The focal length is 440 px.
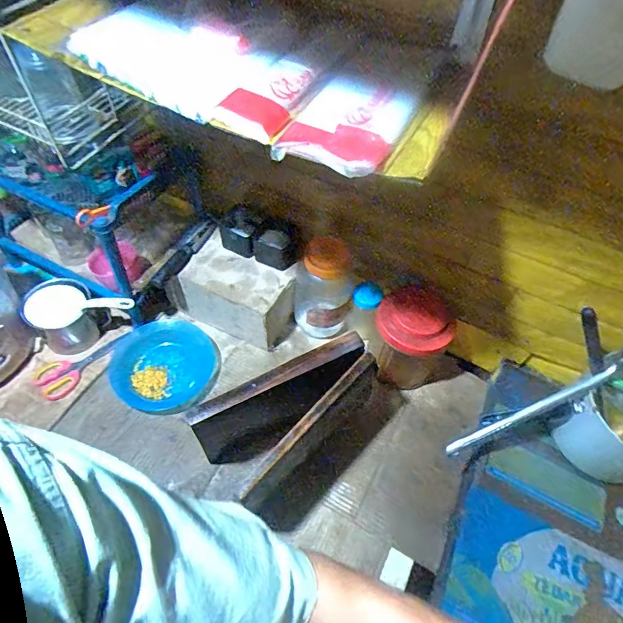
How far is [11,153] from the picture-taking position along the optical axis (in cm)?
83.3

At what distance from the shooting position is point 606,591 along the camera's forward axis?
66.0cm

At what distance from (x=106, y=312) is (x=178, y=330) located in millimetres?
150

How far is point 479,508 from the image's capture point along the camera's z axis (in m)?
0.72

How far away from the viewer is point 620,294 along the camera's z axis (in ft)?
2.25

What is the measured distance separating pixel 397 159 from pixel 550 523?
25.43 inches

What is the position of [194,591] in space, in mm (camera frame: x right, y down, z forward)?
(-69, 163, 255)

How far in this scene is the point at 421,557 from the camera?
0.73 m

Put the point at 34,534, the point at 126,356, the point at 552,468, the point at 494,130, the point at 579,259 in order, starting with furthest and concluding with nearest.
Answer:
the point at 126,356 → the point at 552,468 → the point at 579,259 → the point at 494,130 → the point at 34,534

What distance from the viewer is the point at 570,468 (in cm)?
77.8

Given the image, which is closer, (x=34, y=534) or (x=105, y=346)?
(x=34, y=534)

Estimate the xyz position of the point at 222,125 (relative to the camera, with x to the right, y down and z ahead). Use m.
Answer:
(-0.094, -0.197, 0.465)

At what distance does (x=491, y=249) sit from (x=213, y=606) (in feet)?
2.21

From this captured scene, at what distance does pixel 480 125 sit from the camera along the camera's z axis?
24.45 inches

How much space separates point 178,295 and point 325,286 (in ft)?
1.02

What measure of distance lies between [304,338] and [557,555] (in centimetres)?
58.7

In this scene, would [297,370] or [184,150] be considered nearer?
[297,370]

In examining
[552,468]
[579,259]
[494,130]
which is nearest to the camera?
[494,130]

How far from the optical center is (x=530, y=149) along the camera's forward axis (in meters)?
0.62

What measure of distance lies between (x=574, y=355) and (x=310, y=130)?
679 millimetres

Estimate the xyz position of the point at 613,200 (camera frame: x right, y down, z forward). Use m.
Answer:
(0.422, -0.156, 0.618)

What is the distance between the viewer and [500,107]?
0.59 metres

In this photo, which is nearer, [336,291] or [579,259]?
[579,259]
